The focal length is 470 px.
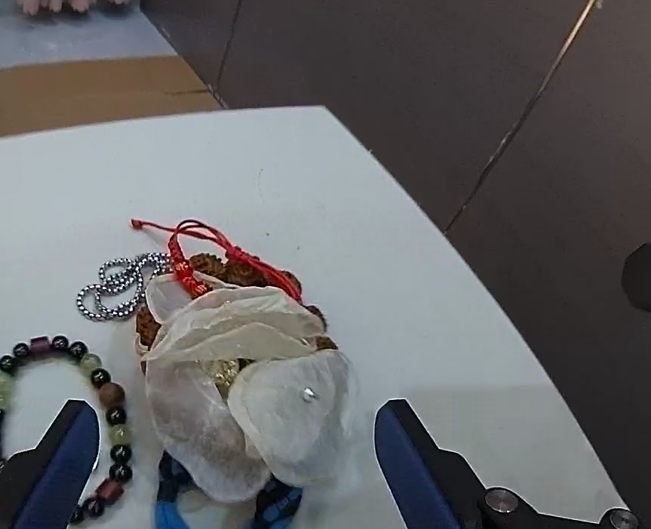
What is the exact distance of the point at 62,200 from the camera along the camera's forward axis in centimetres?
20.4

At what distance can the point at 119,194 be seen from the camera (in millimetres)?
222

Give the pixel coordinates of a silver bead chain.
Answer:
(110, 287)

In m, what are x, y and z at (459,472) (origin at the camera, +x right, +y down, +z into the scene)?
(0.028, 0.040, 0.083)

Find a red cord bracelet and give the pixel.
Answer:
[189,249]

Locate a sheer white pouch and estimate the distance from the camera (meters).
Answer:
(253, 407), 0.123 meters

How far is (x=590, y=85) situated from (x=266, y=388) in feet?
1.849

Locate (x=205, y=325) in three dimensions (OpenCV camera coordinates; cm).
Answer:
(-3.4, 1.7, 12.9)

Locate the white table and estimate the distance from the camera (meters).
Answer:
[4, 211], 0.185 meters

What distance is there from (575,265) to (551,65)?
0.257 metres

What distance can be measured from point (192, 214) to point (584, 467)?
0.262 m

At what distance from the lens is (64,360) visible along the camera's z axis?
0.508 ft

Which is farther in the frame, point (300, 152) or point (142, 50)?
point (142, 50)

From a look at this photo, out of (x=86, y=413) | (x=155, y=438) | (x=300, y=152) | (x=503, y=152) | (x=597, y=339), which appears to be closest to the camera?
(x=86, y=413)

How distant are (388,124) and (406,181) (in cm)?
10.1

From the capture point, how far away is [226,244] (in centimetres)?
19.0

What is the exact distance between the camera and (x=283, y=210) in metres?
0.260

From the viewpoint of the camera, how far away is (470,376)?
0.232 meters

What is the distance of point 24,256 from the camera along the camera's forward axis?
17.5 cm

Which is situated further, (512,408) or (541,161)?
(541,161)

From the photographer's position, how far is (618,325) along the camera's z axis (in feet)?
1.685
